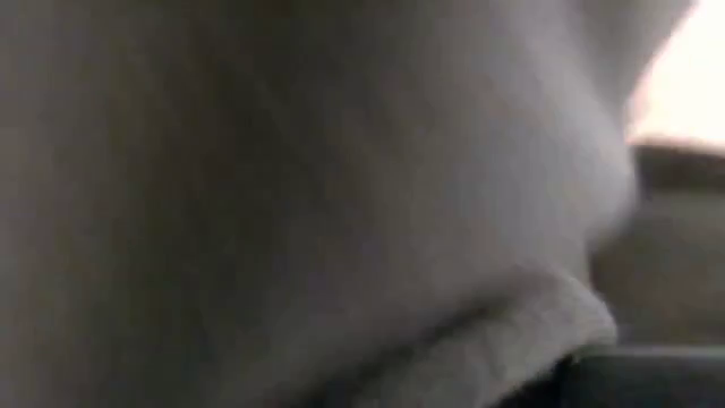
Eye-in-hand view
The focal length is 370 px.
Question: Distance of point (617, 362) from camera < 2 centimetres?
Answer: no

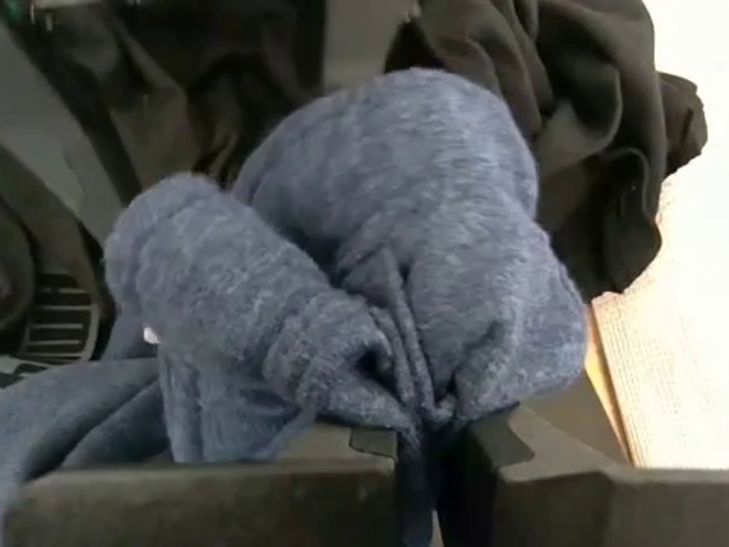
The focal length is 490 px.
Question: Distance of point (632, 274) from camera < 10 centimetres?
Answer: no

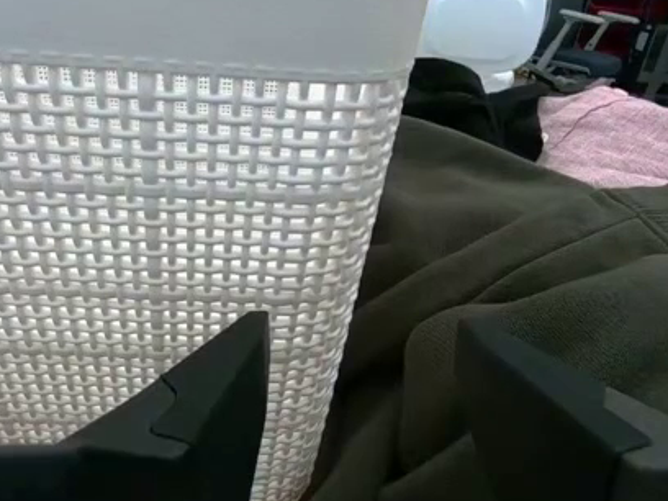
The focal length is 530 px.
Question: Distance of point (513, 48) from camera < 290 centimetres?
Answer: yes

